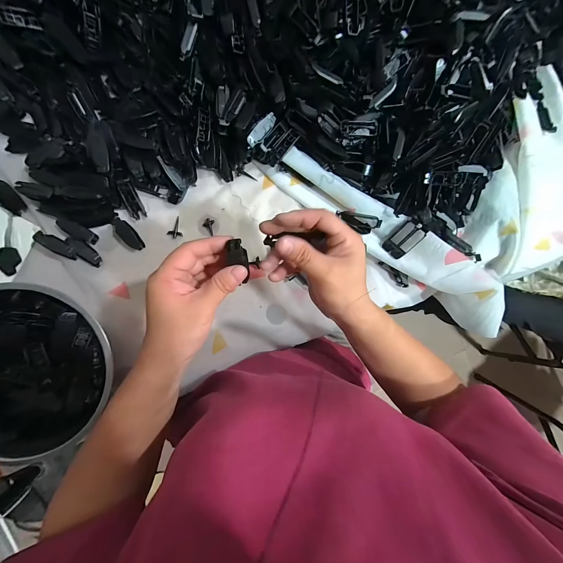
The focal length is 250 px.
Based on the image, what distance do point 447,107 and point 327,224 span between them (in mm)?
266

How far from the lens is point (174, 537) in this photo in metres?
0.152

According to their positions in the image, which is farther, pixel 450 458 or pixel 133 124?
pixel 133 124

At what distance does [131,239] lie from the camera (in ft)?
1.111

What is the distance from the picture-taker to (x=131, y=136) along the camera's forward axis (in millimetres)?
313

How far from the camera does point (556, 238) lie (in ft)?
1.315

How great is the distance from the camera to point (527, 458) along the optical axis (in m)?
0.187

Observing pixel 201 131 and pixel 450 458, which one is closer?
pixel 450 458

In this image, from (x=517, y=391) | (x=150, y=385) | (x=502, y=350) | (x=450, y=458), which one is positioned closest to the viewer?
(x=450, y=458)

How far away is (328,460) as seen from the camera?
7.10 inches

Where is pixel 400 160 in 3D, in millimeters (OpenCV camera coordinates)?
(156, -158, 323)

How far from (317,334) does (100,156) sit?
0.365 m

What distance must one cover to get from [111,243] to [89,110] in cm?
17.3

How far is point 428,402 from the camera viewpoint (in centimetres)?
27.7

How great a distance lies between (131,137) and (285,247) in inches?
10.56

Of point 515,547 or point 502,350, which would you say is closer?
point 515,547

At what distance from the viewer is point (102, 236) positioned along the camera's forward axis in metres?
0.343

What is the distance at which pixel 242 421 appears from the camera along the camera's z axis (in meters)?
0.207

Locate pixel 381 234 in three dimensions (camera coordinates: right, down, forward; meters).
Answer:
(0.149, -0.071, 0.368)

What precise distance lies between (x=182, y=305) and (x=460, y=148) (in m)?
0.396

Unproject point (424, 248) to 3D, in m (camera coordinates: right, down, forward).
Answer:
(0.202, -0.047, 0.350)

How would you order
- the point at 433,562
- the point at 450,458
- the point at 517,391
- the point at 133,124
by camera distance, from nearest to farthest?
the point at 433,562, the point at 450,458, the point at 133,124, the point at 517,391

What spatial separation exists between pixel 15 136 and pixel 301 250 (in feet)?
1.344
